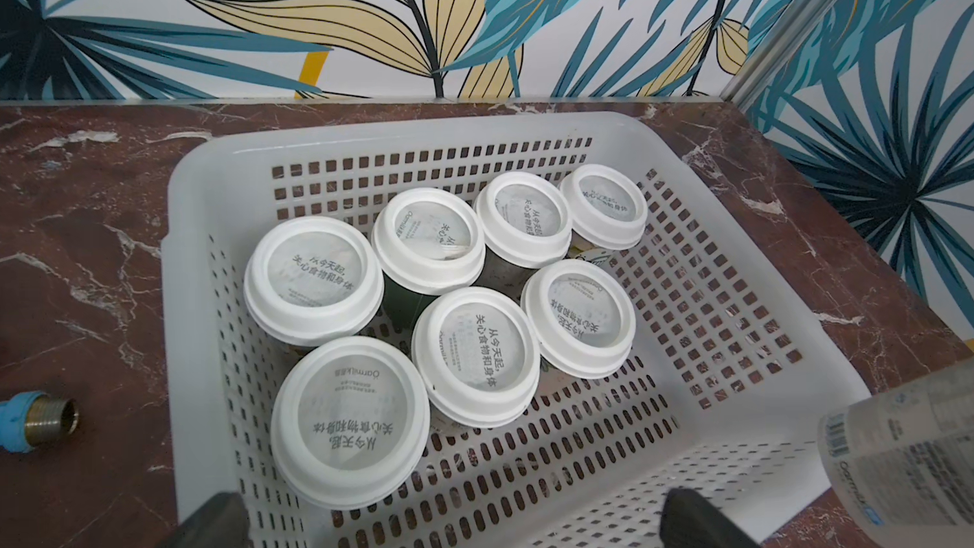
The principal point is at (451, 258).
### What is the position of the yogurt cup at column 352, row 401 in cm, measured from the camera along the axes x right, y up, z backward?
(-4.8, -6.3, -20.7)

